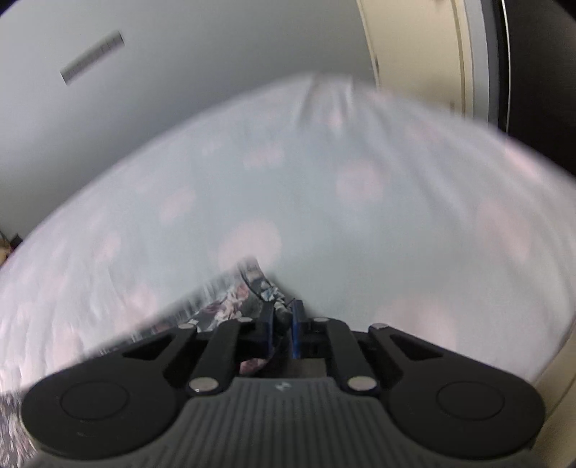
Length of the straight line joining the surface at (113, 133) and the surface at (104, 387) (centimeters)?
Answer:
168.1cm
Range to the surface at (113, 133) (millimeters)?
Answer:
1241mm
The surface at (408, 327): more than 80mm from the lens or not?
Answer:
yes
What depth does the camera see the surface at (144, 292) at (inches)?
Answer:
11.3in
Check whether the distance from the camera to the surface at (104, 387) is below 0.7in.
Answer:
no
